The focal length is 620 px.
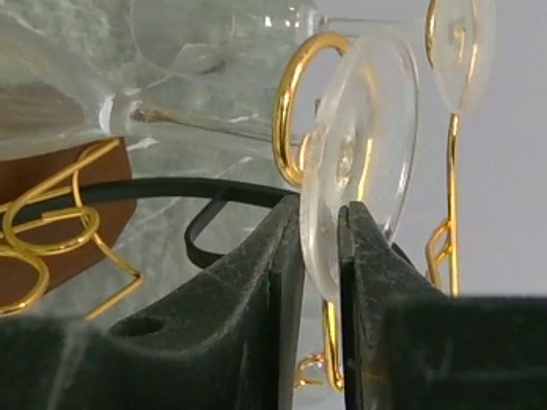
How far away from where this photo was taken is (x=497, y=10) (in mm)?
440

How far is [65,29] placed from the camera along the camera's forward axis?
0.397 m

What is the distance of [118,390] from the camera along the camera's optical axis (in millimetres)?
35

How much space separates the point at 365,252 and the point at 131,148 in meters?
0.377

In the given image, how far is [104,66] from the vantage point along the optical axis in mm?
427

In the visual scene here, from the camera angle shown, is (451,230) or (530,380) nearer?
(530,380)

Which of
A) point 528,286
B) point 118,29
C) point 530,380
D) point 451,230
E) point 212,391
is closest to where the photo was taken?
point 530,380

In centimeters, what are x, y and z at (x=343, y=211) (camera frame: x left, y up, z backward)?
(-1.5, -0.1, -13.6)

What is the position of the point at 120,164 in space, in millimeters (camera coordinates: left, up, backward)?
(105, 29, -443)

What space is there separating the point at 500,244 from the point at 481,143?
8.5 cm

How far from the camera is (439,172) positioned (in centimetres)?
51.1

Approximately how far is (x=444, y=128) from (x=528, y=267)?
5.18 inches

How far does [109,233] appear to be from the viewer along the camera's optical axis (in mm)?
447

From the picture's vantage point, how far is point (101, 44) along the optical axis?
42.0 centimetres

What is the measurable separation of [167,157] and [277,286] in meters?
0.407

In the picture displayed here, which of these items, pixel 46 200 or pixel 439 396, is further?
pixel 46 200

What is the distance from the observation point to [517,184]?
0.471 metres

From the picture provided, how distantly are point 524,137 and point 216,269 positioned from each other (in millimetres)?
416

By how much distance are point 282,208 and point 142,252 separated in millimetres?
371

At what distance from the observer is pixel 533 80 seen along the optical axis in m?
0.440

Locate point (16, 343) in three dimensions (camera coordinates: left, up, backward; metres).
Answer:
(0.014, -0.007, -0.036)

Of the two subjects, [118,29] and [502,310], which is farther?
[118,29]

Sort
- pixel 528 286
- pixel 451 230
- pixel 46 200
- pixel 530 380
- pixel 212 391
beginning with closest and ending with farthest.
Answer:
pixel 530 380 → pixel 212 391 → pixel 451 230 → pixel 46 200 → pixel 528 286
